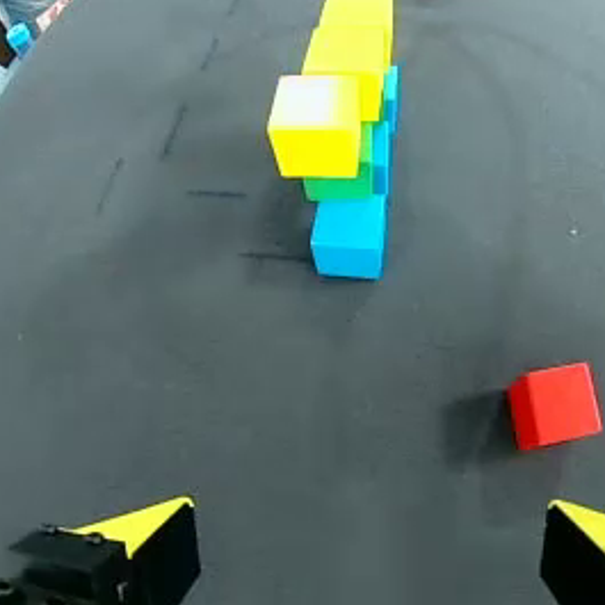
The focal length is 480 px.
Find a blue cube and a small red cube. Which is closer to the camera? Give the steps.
Blue cube: pixel (350, 231), depth ~ 20.8 cm
Small red cube: pixel (553, 402), depth ~ 18.6 cm
Depths: 18.6 < 20.8
Closer: small red cube
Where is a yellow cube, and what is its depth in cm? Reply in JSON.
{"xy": [313, 126], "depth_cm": 15.6}
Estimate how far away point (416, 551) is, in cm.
19.5
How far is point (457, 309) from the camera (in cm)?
22.9
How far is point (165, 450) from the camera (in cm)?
20.9
